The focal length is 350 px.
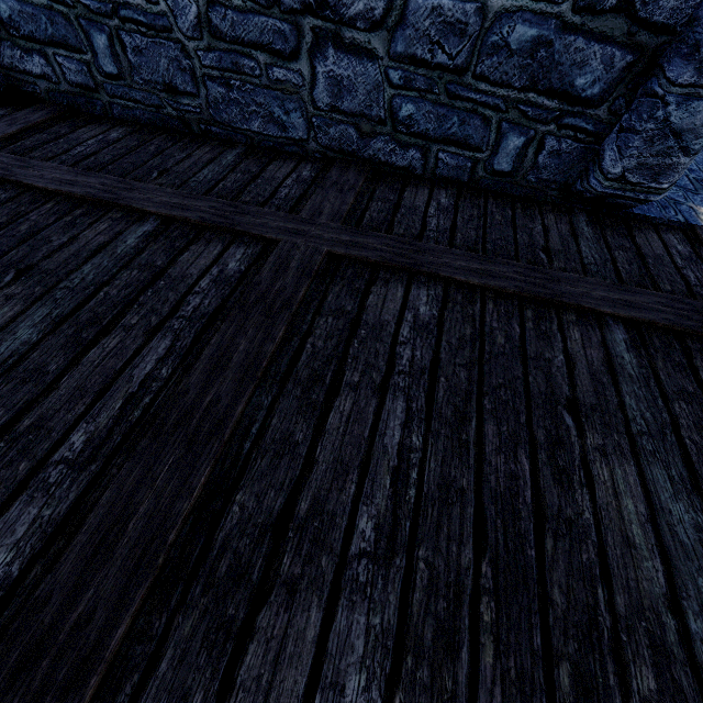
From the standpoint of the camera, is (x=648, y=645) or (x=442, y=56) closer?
(x=648, y=645)

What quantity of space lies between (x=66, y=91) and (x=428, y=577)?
491 cm

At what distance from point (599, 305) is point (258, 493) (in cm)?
216

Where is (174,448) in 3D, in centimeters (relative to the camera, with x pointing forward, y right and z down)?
(137, -69, 38)

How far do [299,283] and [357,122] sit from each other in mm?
1787

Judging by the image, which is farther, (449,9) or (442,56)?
(442,56)

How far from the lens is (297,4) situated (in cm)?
247

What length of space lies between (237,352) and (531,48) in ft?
9.00

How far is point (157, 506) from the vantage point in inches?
48.8

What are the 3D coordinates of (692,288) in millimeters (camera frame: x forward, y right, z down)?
(2373, 2303, -426)

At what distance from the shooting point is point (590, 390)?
5.74 feet

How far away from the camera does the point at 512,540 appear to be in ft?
4.22

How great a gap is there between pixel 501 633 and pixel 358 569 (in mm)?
482

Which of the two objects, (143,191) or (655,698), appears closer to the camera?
(655,698)

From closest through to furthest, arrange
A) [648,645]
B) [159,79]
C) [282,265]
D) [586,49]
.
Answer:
1. [648,645]
2. [282,265]
3. [586,49]
4. [159,79]

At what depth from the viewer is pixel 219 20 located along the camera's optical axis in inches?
104

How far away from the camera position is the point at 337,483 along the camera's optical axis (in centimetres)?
137

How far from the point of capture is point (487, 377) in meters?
1.76

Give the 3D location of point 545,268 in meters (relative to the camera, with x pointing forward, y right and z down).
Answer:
(2.32, 1.28, -0.55)

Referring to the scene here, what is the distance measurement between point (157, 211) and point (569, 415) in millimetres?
2766

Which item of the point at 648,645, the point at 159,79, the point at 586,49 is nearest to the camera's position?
the point at 648,645

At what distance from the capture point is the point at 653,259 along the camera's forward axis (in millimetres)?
2547

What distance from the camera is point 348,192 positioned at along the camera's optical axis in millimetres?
2766
